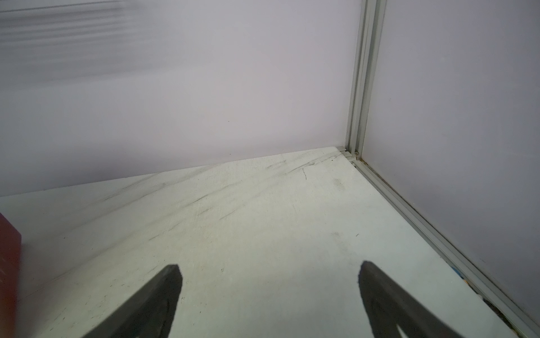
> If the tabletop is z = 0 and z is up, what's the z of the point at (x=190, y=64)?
The point at (x=190, y=64) is 7.7 inches above the tabletop.
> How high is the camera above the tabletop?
The camera is 8.6 inches above the tabletop.
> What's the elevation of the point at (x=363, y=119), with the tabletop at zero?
The point at (x=363, y=119) is 2.3 inches above the tabletop.
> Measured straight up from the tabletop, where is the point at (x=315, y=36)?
Measured up from the tabletop, the point at (x=315, y=36) is at 8.6 inches.
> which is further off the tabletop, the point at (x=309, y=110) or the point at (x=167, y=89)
Of the point at (x=309, y=110) and the point at (x=167, y=89), the point at (x=167, y=89) is higher.
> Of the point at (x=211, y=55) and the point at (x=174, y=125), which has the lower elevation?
The one that's lower is the point at (x=174, y=125).
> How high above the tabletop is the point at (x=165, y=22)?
Relative to the tabletop, the height of the point at (x=165, y=22) is 10.3 inches.
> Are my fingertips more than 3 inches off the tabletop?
yes
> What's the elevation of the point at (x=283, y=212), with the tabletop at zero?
Measured up from the tabletop, the point at (x=283, y=212) is at 0.0 inches.
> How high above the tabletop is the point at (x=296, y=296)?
Relative to the tabletop, the height of the point at (x=296, y=296) is 0.0 inches.
